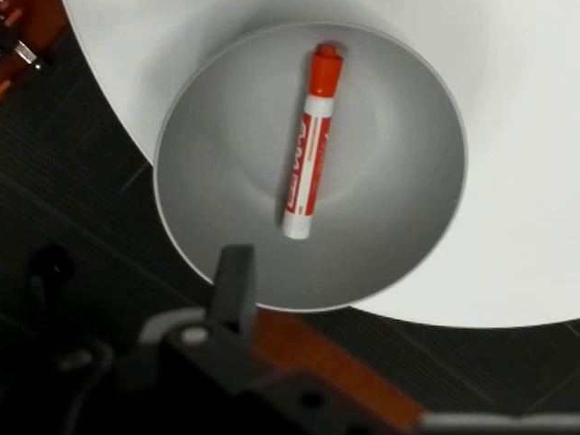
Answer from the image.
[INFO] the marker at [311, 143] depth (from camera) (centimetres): 39.8
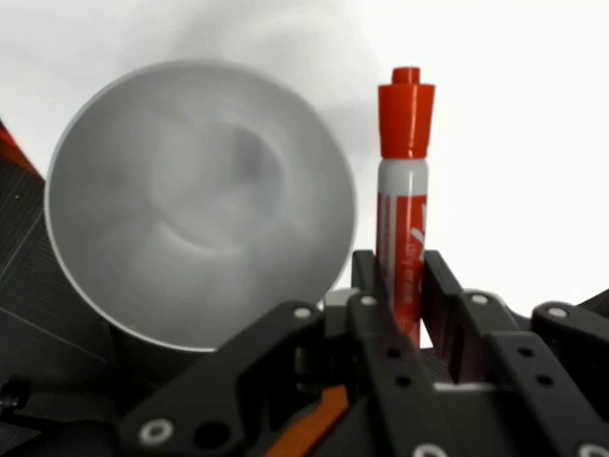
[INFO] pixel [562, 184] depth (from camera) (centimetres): 34.5
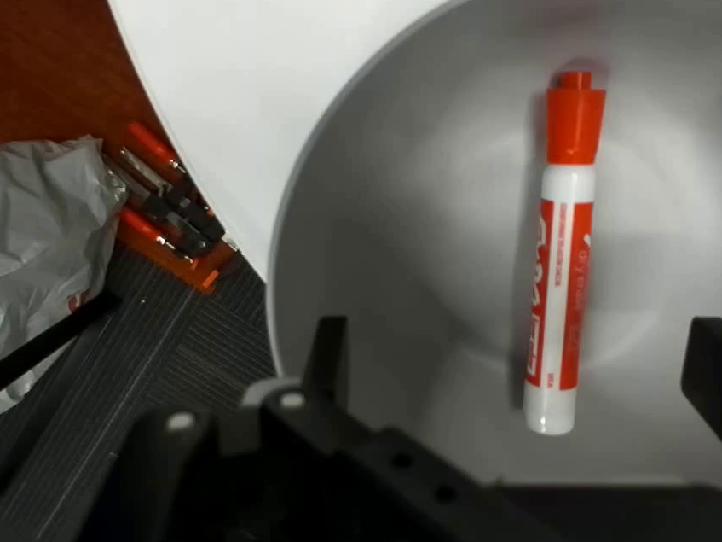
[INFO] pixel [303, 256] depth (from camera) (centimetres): 16.7
